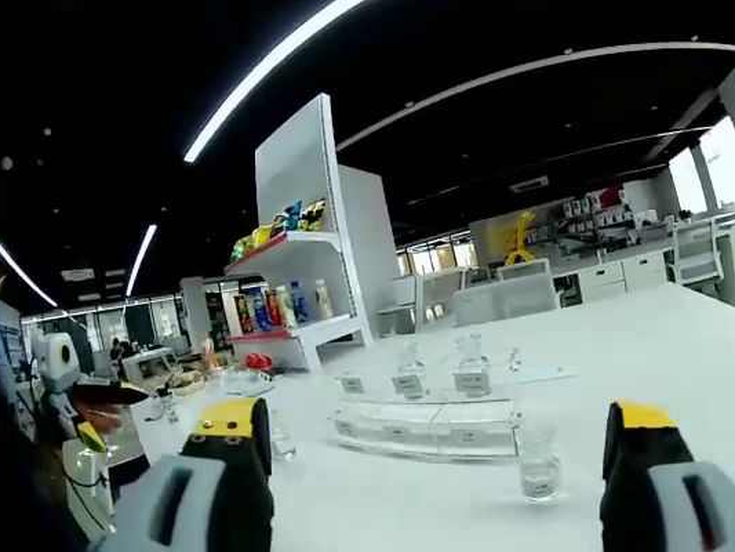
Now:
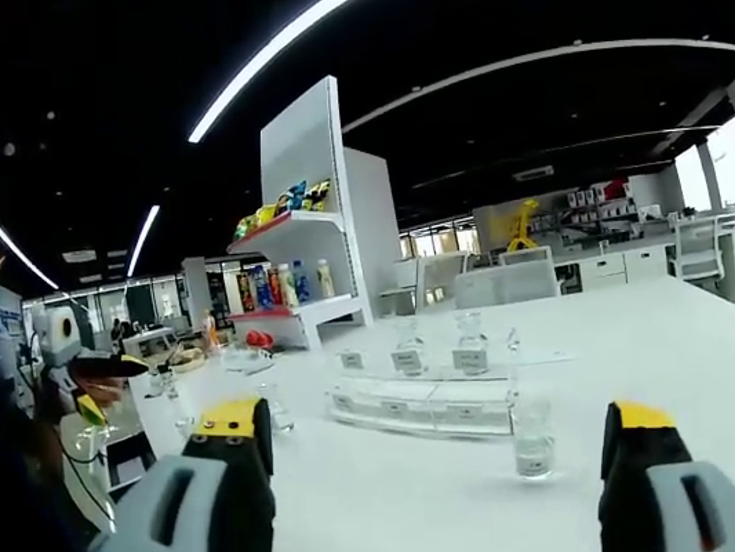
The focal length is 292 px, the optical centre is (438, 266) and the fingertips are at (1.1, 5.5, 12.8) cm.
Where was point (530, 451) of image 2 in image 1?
[535, 473]
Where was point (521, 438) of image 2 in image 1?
[527, 461]
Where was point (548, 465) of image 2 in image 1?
[553, 487]
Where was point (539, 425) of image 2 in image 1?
[545, 448]
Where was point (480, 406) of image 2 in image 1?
[483, 428]
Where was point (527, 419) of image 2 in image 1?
[532, 443]
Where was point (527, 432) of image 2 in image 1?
[532, 456]
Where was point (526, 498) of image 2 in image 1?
[532, 520]
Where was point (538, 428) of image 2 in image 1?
[543, 451]
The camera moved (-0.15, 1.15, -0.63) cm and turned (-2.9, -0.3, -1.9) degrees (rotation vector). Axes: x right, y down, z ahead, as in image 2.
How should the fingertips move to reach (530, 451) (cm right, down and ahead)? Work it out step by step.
Match in image 1: (535, 473)
Lens distortion: too large to triangulate
Depth ≈ 23.5 cm
Right of the camera ≈ 9.1 cm
Down from the camera ≈ 18.3 cm
Offset = (right, down, depth) − fingertips = (9.1, 18.3, 23.5) − (1.1, 5.5, 12.8) = (8.0, 12.8, 10.7) cm
Would closing now pinch that exact spot? no
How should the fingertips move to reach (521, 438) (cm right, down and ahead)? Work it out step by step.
Match in image 1: (527, 461)
Lens distortion: too large to triangulate
Depth ≈ 23.8 cm
Right of the camera ≈ 8.1 cm
Down from the camera ≈ 16.5 cm
Offset = (right, down, depth) − fingertips = (8.1, 16.5, 23.8) − (1.1, 5.5, 12.8) = (7.0, 11.0, 11.0) cm
Would closing now pinch that exact spot? no
